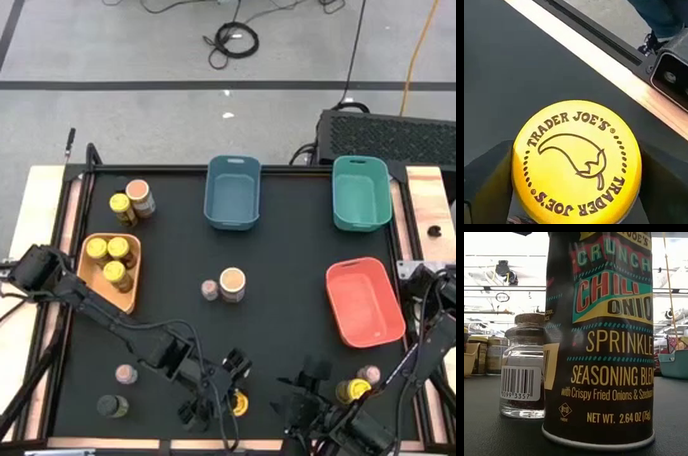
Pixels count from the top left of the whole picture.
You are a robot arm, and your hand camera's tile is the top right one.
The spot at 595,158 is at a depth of 3.5 inches.
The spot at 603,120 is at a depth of 3.7 inches.
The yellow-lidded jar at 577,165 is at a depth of 3.5 inches.
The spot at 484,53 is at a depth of 9.6 inches.
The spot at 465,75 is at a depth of 9.4 inches.
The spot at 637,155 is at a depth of 3.5 inches.
